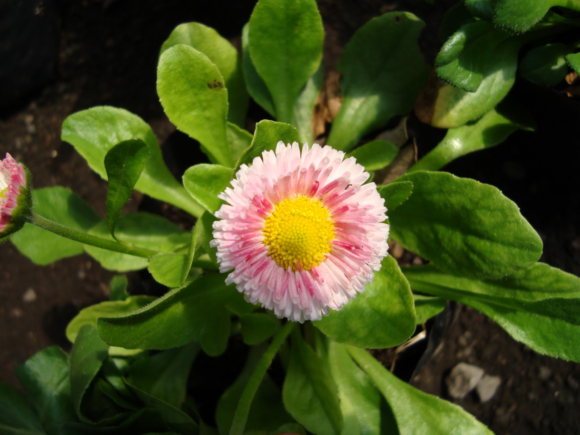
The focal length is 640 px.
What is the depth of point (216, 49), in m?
0.18
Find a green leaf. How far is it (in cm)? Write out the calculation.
Position in the image: (464, 227)
Opposite edges: (403, 203), (540, 255)
Size in pixels = sqrt((540 - 403)**2 + (255 - 203)**2) = 147 px
True size ~ 3.5 cm
Depth = focal length * true size / size in pixels = 640 * 3.5 / 147 = 15.2 cm
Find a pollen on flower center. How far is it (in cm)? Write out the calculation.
Position in the image: (298, 233)
Opposite edges: (290, 266), (307, 197)
Size in pixels = sqrt((307 - 290)**2 + (266 - 197)**2) = 71 px
True size ~ 1.5 cm
Depth = focal length * true size / size in pixels = 640 * 1.5 / 71 = 13.5 cm
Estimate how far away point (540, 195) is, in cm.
20.1
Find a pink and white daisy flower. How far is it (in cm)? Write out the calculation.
Position in the image: (301, 230)
Opposite edges: (261, 303), (343, 153)
Size in pixels = sqrt((343 - 261)**2 + (303 - 153)**2) = 171 px
True size ~ 3.6 cm
Depth = focal length * true size / size in pixels = 640 * 3.6 / 171 = 13.5 cm
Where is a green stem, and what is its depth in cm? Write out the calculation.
Position in the image: (88, 237)
Opposite edges: (29, 220), (151, 256)
Size in pixels = sqrt((151 - 29)**2 + (256 - 220)**2) = 127 px
True size ~ 2.8 cm
Depth = focal length * true size / size in pixels = 640 * 2.8 / 127 = 14.1 cm
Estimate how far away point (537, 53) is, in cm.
17.0
